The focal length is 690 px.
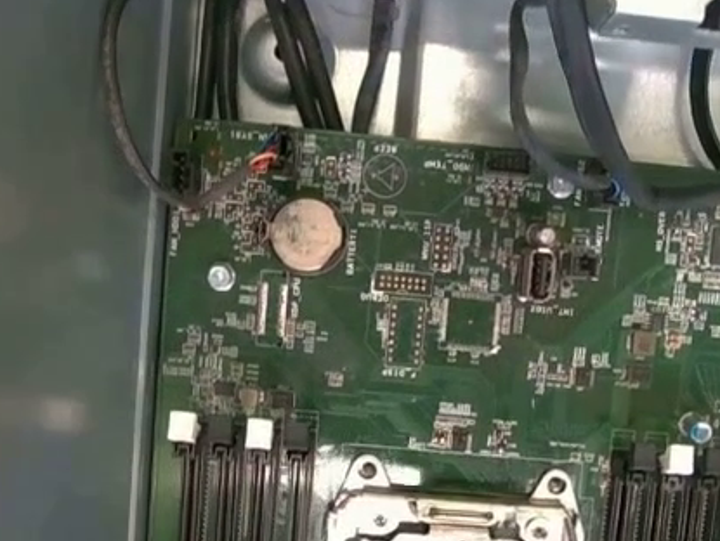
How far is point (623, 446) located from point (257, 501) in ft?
0.362

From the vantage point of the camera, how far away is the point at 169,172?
0.200 metres

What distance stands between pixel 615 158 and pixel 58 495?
148 mm

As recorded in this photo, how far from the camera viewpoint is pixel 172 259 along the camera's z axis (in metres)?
0.206

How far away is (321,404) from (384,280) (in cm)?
4.1

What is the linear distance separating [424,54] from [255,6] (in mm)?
54

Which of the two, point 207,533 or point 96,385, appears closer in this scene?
point 96,385

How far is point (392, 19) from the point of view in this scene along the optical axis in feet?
0.707

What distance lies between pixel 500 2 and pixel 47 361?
0.162 meters

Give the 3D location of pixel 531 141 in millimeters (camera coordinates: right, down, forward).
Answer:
(37, -27, 145)

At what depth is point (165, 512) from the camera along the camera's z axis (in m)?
0.204

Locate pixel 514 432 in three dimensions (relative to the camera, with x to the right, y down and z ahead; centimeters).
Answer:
(4.6, 4.8, 19.9)

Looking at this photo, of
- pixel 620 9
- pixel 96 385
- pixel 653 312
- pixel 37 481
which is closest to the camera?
pixel 620 9

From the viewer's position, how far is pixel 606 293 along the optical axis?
0.197 metres

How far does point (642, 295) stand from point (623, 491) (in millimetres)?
59

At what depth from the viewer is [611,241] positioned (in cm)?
19.7

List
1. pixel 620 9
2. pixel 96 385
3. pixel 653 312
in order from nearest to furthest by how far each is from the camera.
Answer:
pixel 620 9, pixel 96 385, pixel 653 312

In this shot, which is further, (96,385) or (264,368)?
(264,368)

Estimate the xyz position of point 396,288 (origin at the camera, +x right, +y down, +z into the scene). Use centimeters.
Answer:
(1.1, 0.5, 20.1)

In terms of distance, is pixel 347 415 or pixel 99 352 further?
pixel 347 415

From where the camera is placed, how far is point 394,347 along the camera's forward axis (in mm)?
201

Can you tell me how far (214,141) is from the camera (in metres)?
0.204

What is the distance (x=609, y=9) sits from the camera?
11.7 cm
